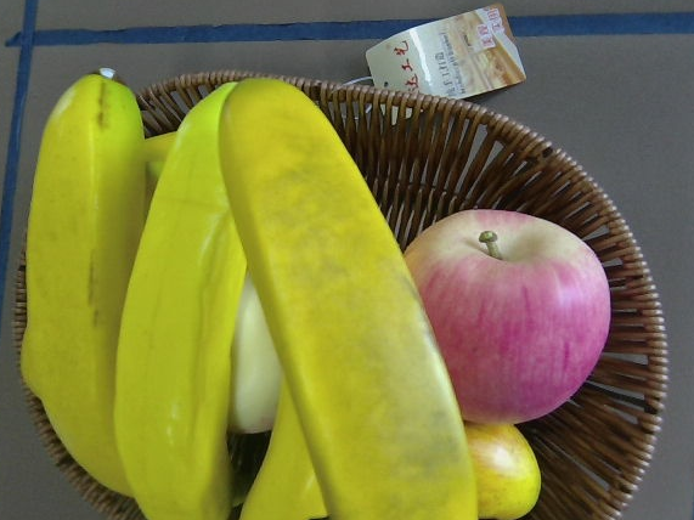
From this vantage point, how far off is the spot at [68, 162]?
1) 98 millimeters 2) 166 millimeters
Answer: 2
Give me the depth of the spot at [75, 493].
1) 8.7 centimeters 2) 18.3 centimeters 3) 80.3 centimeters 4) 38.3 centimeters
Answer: 4
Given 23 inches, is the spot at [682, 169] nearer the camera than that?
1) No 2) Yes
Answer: 2
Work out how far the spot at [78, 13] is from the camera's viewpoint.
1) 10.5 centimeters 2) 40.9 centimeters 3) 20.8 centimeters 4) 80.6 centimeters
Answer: 2
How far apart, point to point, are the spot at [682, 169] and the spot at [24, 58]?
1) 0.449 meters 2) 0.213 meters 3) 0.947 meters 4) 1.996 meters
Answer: 1
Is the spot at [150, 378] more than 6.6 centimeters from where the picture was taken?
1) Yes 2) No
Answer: 1
